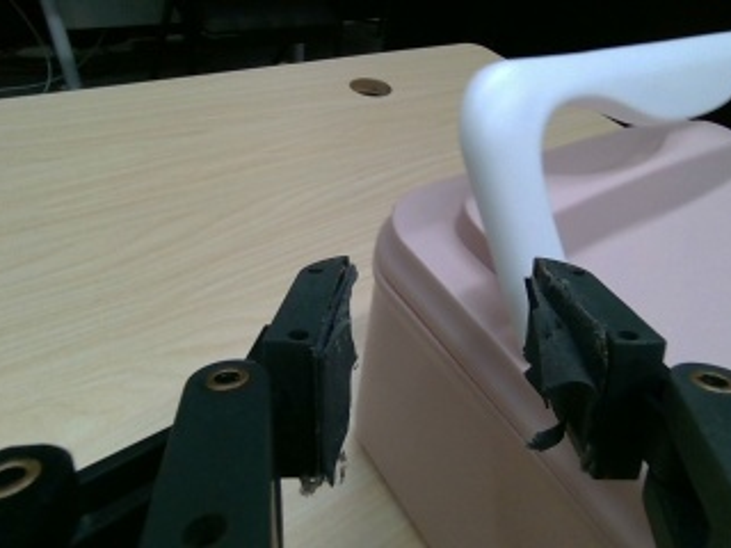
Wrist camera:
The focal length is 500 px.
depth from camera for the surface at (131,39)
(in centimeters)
around 188.0 centimeters
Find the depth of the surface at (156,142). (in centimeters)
around 44.5 centimeters
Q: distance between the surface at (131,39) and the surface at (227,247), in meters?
around 1.901 meters
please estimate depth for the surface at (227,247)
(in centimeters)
around 35.8 centimeters
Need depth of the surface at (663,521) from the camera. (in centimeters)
around 6.4 centimeters
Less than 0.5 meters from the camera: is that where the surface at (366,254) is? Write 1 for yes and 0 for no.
1
